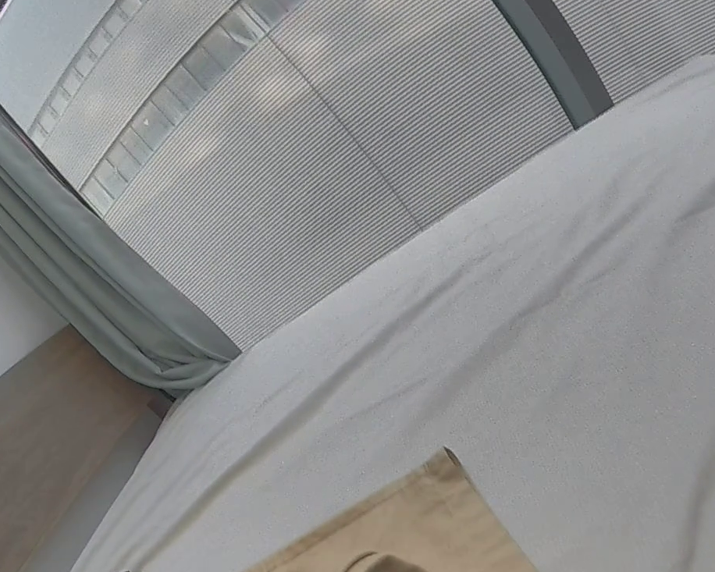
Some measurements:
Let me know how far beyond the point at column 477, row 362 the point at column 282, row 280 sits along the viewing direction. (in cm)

88.1

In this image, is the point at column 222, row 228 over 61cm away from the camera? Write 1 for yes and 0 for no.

1

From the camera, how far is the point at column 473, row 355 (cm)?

44.0

